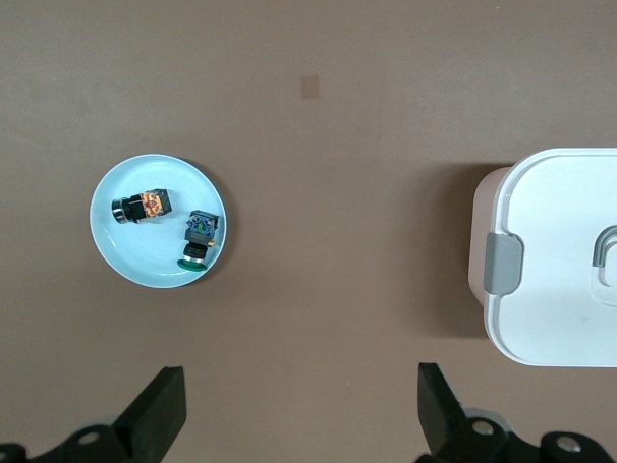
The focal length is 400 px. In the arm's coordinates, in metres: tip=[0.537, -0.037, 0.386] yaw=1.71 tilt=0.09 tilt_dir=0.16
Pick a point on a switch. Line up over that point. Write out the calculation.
Switch: pixel (199, 237)
Spot straight below the gripper: (321, 216)
Error right in the picture: about -0.162 m
Error up in the picture: about -0.020 m
Picture right, in the arm's axes = (cos(yaw), sin(yaw)) = (cos(1.71), sin(1.71)) = (-0.139, 0.990)
Picture up, in the arm's axes = (-sin(yaw), cos(yaw)) = (-0.990, -0.139)
Move = error right * picture right + error up * picture up = -0.162 * (-0.139, 0.990) + (-0.020) * (-0.990, -0.139) = (0.042, -0.158) m
Goal = tip + move = (0.537, -0.037) + (0.042, -0.158) = (0.579, -0.195) m
Distance to move = sqrt(0.042^2 + (-0.158)^2) = 0.163 m
Already lined up (within 0.02 m)? 0.163 >= 0.02, so no
